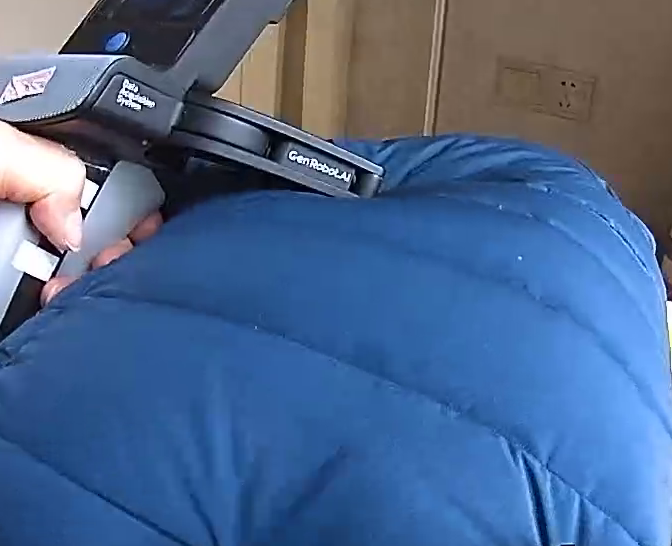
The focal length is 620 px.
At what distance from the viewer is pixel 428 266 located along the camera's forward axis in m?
0.169

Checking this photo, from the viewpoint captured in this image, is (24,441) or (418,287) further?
(418,287)

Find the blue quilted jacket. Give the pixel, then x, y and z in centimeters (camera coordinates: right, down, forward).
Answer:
(343, 439), at (0.1, 3.2, 11.8)

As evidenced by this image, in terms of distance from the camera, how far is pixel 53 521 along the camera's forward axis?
0.111m

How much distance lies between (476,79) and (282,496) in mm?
1045

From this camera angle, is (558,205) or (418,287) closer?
(418,287)

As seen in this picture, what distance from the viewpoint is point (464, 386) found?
5.14 inches

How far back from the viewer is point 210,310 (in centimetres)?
15.1

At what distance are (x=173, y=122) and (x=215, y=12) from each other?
0.042 m

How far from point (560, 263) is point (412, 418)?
3.39 inches

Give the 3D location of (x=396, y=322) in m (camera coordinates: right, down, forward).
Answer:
(0.014, 0.012, 0.147)

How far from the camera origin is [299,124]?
3.742 ft

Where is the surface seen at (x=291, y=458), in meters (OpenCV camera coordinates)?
(-0.009, 0.035, 0.115)

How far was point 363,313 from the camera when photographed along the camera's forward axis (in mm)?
150

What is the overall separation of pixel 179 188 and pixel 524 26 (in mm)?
936

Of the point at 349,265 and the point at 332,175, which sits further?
the point at 332,175

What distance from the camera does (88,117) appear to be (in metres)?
0.164

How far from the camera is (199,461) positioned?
0.117m
